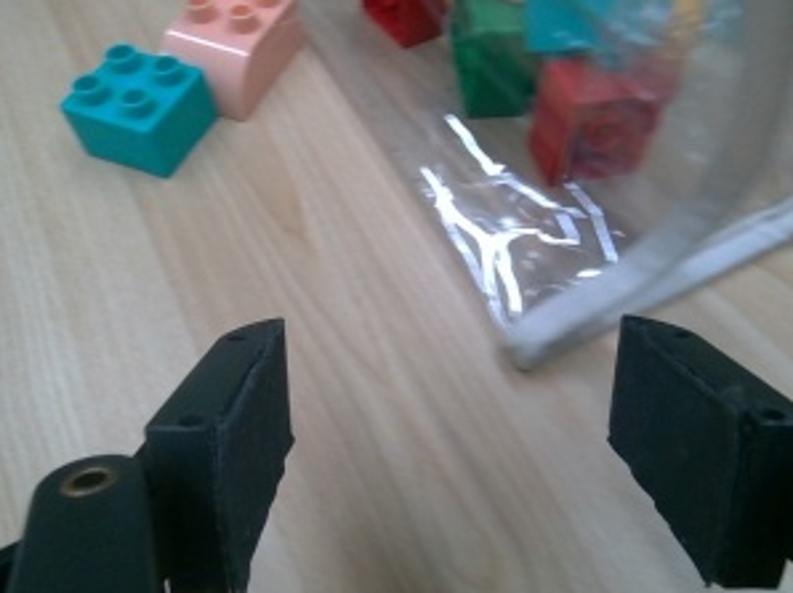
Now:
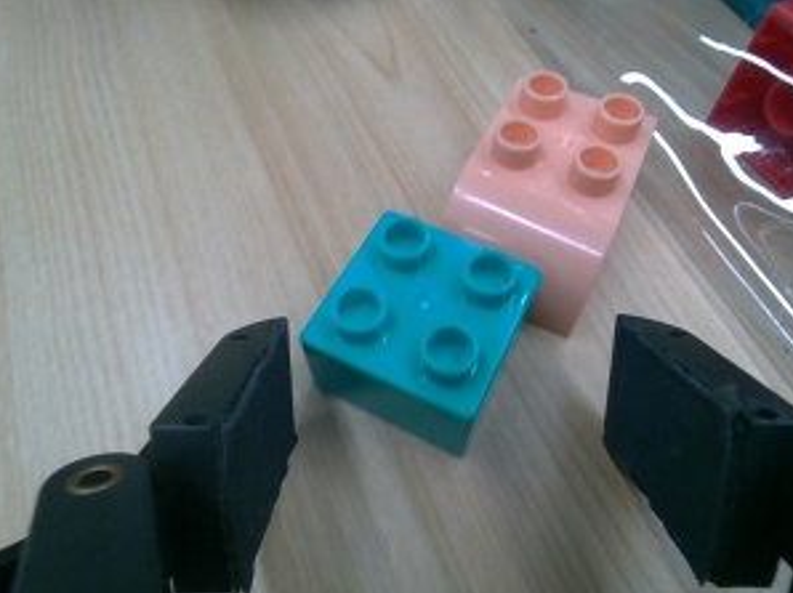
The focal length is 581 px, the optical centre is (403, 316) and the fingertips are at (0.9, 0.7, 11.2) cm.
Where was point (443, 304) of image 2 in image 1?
[141, 84]
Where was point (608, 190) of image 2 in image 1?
[250, 28]
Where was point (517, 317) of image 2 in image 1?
[183, 89]
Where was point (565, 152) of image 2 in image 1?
[226, 10]
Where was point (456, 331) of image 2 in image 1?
[141, 91]
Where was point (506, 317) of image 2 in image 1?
[177, 89]
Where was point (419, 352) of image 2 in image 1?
[119, 102]
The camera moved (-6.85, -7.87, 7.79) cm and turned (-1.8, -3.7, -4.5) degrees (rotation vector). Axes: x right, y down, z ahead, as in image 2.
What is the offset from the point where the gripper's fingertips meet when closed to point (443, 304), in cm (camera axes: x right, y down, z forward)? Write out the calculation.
Match in image 1: (141, 84)
Lens distortion: small
With the camera's turn undone = (141, 84) rotated by (1.8, 3.7, 4.5) degrees = (201, 51)
Parallax in y = 51 − 304 = -253 px
Pixels from centre = 51 − 316 = -265 px
Depth = (focal length × move down − pixels from centre × move ahead) / parallax = (581 × (-7.87) − (-265) × 7.79) / (-253) = (-4572.47 − (-2064.35)) / (-253) = -2508.12 / (-253) = 9.9 cm
Right of the camera = (x − centre x) × depth / focal length = (443 − 403) × 9.9 / 581 = 0.7 cm
Down from the camera = (y − centre y) × depth / focal length = (304 − 316) × 9.9 / 581 = -0.2 cm
From the fingertips = (right, down, depth) − fingertips = (0.7, -0.2, 9.9) − (0.9, 0.7, 11.2) = (-0.2, -0.9, -1.3) cm
If I closed now, would that point be between the fingertips? maybe
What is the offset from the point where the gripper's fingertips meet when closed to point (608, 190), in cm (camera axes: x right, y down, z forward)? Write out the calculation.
Match in image 1: (250, 28)
Lens distortion: small
With the camera's turn undone = (250, 28) rotated by (1.8, 3.7, 4.5) degrees = (311, -1)
Parallax in x = 311 − 608 = -297 px
Pixels from centre = 311 − 403 = -92 px
Depth = (focal length × move right − pixels from centre × move ahead) / parallax = (581 × (-6.85) − (-92) × 7.79) / (-297) = (-3979.85 − (-716.68)) / (-297) = -3263.17 / (-297) = 11.0 cm
Right of the camera = (x − centre x) × depth / focal length = (608 − 403) × 11.0 / 581 = 3.9 cm
Down from the camera = (y − centre y) × depth / focal length = (190 − 316) × 11.0 / 581 = -2.4 cm
From the fingertips = (right, down, depth) − fingertips = (3.9, -2.4, 11.0) − (0.9, 0.7, 11.2) = (3.0, -3.1, -0.2) cm
If I closed now, would that point be between the fingertips? no
